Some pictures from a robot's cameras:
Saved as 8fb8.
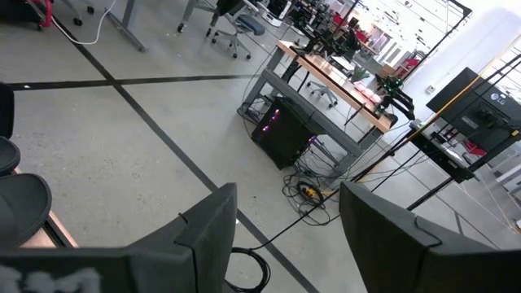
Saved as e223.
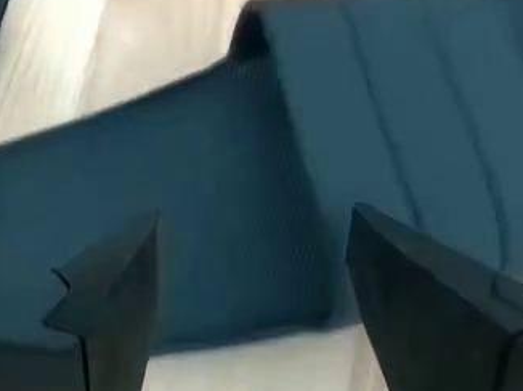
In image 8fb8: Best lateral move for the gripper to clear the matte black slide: right.
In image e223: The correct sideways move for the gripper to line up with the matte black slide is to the right.
